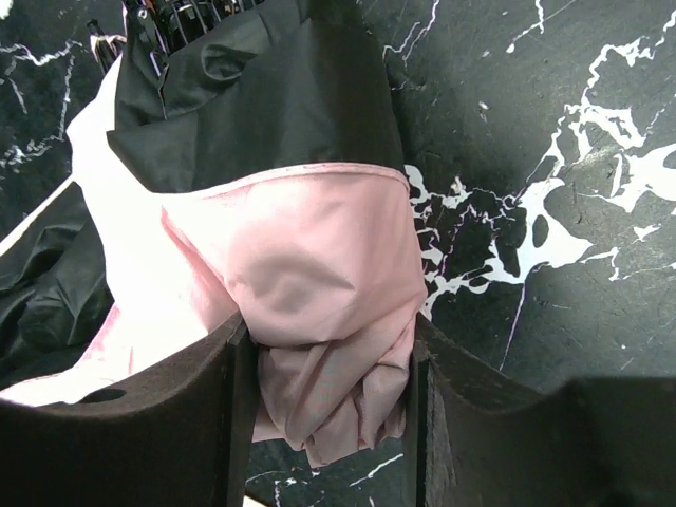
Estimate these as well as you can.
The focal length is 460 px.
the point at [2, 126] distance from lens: 22.1 centimetres.
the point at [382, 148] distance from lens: 10.7 centimetres.
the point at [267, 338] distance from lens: 11.4 centimetres.
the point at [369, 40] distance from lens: 11.1 centimetres.
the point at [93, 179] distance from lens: 13.6 centimetres.
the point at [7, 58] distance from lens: 21.1 centimetres.
